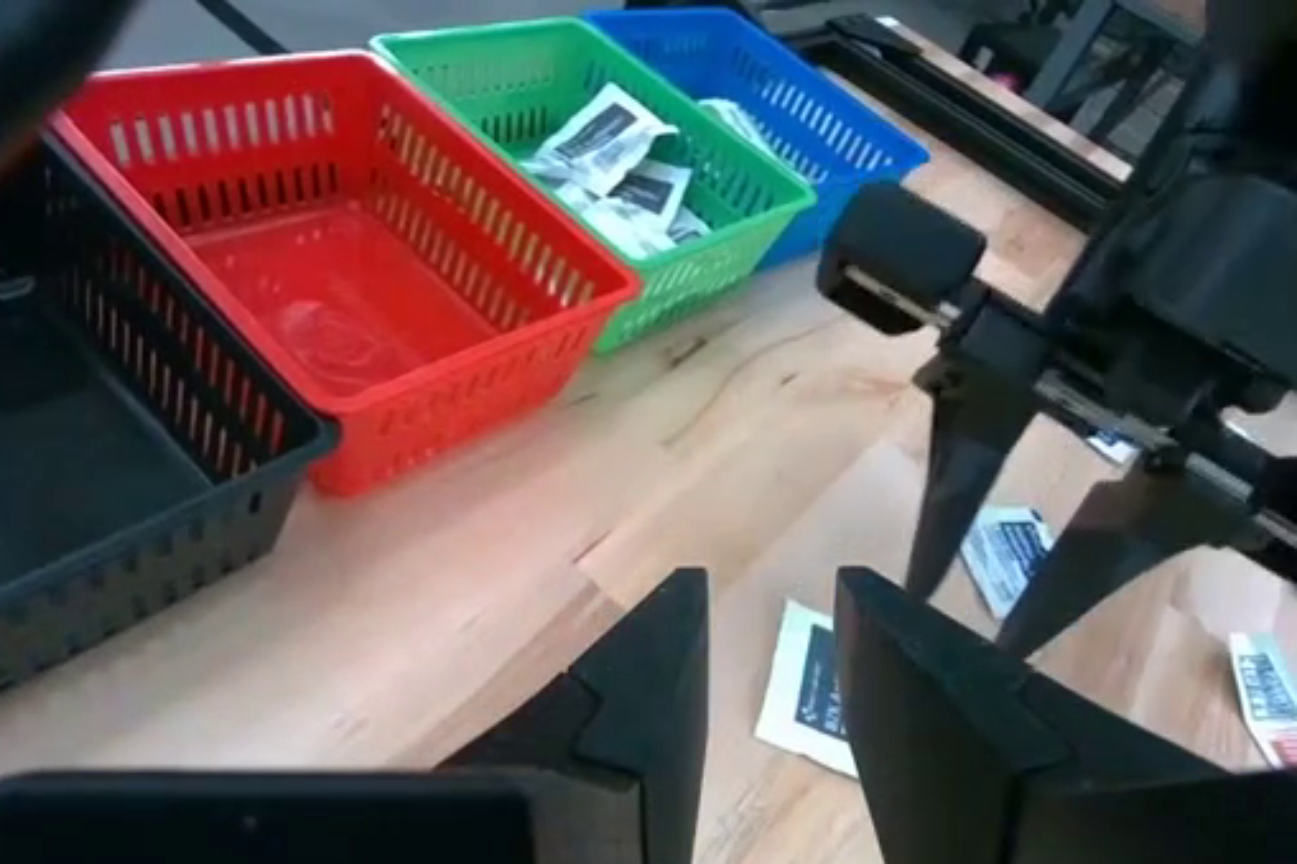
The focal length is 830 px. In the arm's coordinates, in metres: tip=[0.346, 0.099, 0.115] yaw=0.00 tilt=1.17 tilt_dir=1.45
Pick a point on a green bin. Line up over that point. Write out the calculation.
Green bin: pixel (760, 189)
Where the gripper would land: below the image
Gap right in the image ~ 0.032 m
Gap up in the image ~ 0.267 m
Image right, in the arm's axes = (cos(yaw), sin(yaw)) = (cos(0.00), sin(0.00)) = (1.000, 0.000)
Image up, in the arm's axes = (-sin(yaw), cos(yaw)) = (0.000, 1.000)
Move = gap right * image right + gap up * image up = 0.032 * (1.000, 0.000) + 0.267 * (0.000, 1.000) = (0.032, 0.267) m
Target = tip + move = (0.346, 0.099) + (0.032, 0.267) = (0.378, 0.366) m
Length of the move = sqrt(0.032**2 + 0.267**2) = 0.269 m
Lined up already (within 0.02 m)? 0.269 >= 0.02, so no
